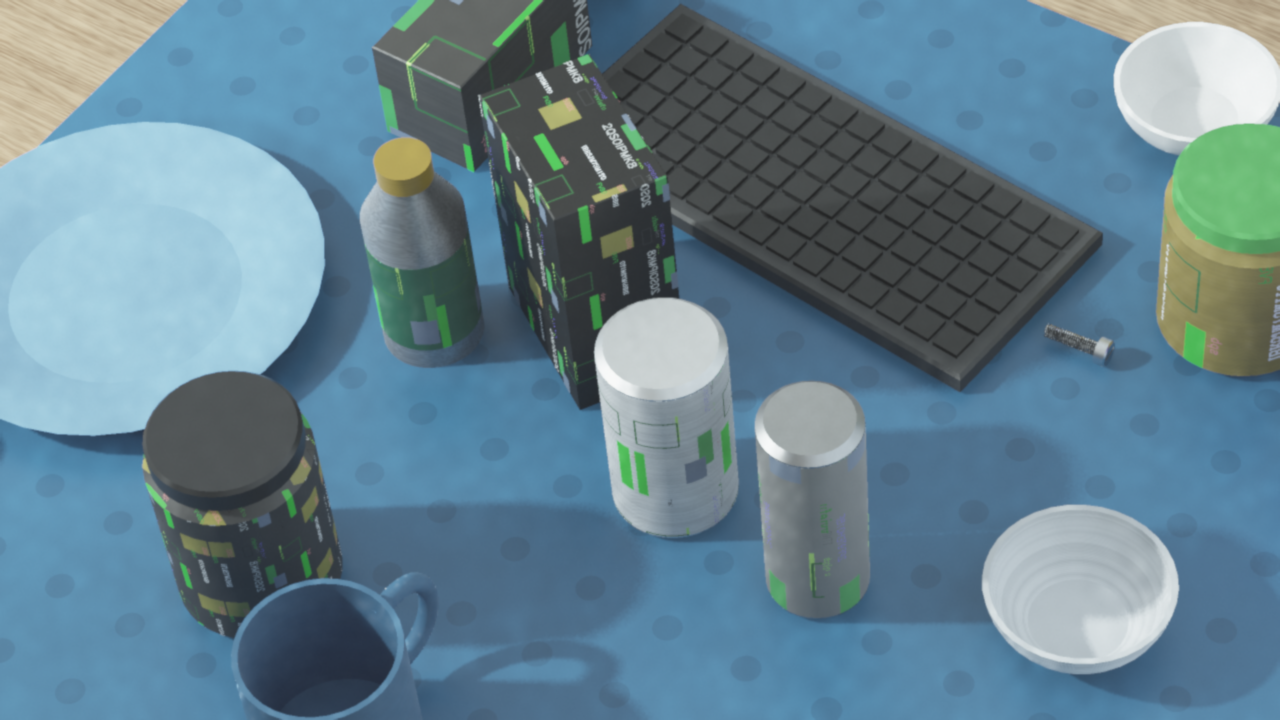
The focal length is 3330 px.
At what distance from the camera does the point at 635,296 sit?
1.73m

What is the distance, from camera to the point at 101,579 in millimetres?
1733

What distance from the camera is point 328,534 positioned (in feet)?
5.52

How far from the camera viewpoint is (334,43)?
1.97 m

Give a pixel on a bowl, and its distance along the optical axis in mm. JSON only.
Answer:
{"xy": [1194, 83], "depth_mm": 1893}

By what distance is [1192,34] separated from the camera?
1886 mm

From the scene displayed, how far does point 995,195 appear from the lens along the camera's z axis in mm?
1835

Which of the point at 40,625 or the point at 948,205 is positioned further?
the point at 948,205

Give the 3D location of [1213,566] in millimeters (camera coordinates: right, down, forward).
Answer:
(291, 105, 1688)

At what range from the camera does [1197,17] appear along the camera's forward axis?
2.84 metres

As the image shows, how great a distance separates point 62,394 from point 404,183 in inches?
9.38

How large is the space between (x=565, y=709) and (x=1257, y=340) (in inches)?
16.14

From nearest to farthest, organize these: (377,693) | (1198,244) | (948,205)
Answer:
(377,693) < (1198,244) < (948,205)

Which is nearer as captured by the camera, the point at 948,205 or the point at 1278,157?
the point at 1278,157

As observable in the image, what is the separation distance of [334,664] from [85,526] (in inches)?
6.99

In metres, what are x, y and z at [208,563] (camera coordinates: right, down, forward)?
(-0.214, 0.101, 1.647)

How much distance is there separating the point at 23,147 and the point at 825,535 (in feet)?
4.55

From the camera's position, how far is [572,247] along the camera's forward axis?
168.3cm
